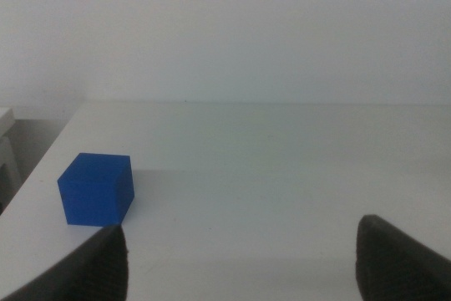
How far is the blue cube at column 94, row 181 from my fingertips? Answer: 25.9 centimetres.
